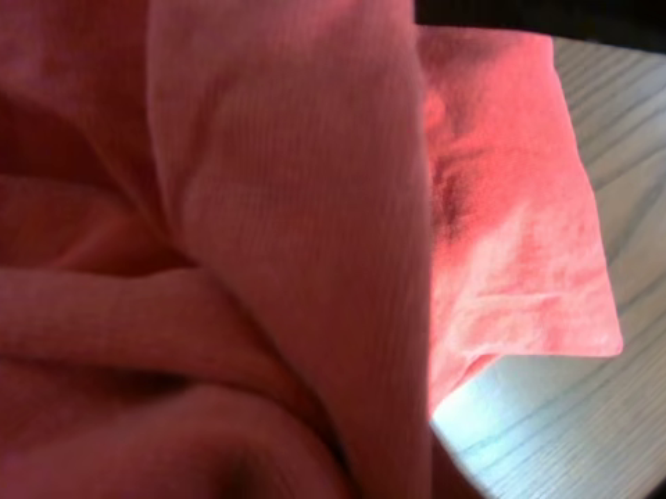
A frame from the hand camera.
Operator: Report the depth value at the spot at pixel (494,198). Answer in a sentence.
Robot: Seen from the camera, the spot at pixel (494,198) lies at a depth of 0.121 m.
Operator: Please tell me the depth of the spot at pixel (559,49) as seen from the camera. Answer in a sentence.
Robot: In this image, the depth of the spot at pixel (559,49) is roughly 0.152 m.
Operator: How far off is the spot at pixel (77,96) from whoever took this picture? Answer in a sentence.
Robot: The distance from the camera to the spot at pixel (77,96) is 0.111 m.
